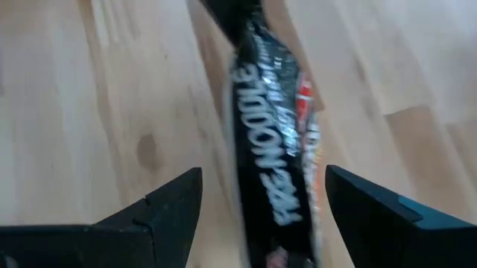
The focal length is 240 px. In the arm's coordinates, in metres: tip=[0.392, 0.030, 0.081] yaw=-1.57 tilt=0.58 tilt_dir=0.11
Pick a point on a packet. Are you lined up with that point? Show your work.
Packet: pixel (272, 134)
Where the gripper would land: (266, 175)
Offset right in the image: about 0.002 m
Offset up in the image: about 0.014 m
Image right, in the arm's axes = (cos(yaw), sin(yaw)) = (cos(-1.57), sin(-1.57)) = (0.001, -1.000)
Image up, in the arm's axes = (-sin(yaw), cos(yaw)) = (1.000, 0.001)
Move = offset right * image right + offset up * image up = 0.002 * (0.001, -1.000) + 0.014 * (1.000, 0.001) = (0.014, -0.002) m
New position = tip + move = (0.392, 0.030) + (0.014, -0.002) = (0.406, 0.028) m
Length of the move = sqrt(0.014^2 + (-0.002)^2) = 0.014 m
Lined up (within 0.02 m)? 0.014 < 0.02, so yes
